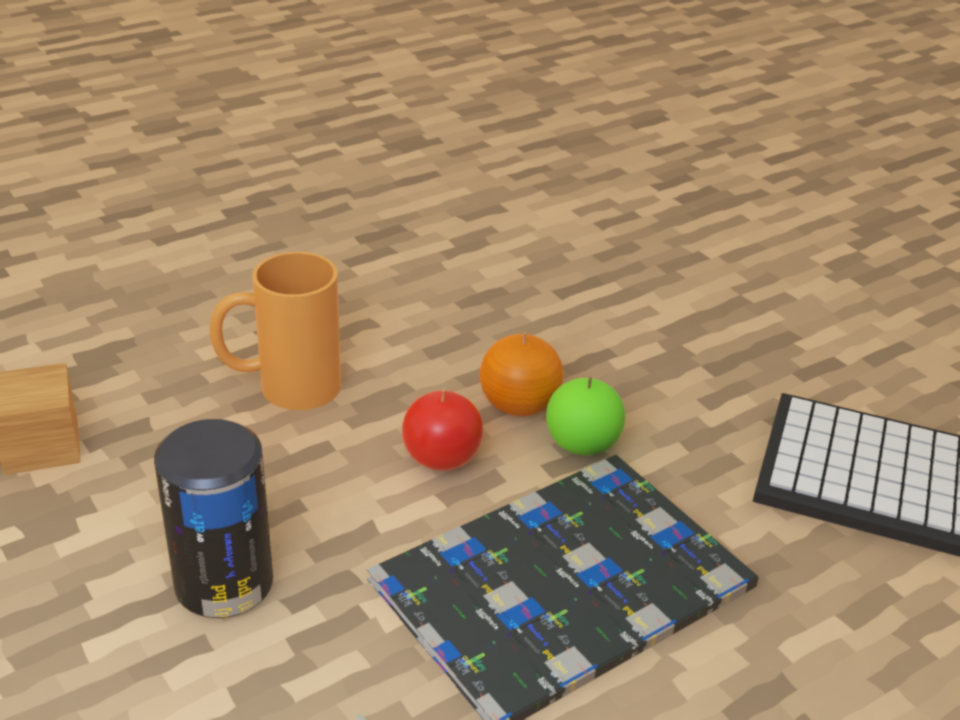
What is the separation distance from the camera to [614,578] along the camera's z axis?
83.2cm

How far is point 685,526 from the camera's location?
876mm

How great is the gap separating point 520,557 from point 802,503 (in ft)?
0.717

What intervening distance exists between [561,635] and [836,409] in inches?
13.30

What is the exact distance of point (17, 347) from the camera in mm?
1034

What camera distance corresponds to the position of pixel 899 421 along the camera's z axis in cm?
97.8

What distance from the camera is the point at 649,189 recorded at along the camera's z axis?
4.287 feet

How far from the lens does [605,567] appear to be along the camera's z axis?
0.840m

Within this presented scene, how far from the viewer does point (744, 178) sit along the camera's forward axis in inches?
52.59

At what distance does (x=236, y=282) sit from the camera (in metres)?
1.128

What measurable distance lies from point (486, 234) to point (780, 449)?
40.7 cm

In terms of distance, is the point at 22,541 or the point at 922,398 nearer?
the point at 22,541

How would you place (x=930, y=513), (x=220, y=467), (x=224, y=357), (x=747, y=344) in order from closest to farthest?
1. (x=220, y=467)
2. (x=930, y=513)
3. (x=224, y=357)
4. (x=747, y=344)

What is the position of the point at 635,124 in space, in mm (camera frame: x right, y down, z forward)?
(183, -278, 1435)

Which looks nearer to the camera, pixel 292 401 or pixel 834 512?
pixel 834 512

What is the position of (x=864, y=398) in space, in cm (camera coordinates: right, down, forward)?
(32.3, 3.2, 102.4)

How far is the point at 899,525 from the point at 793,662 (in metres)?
0.153

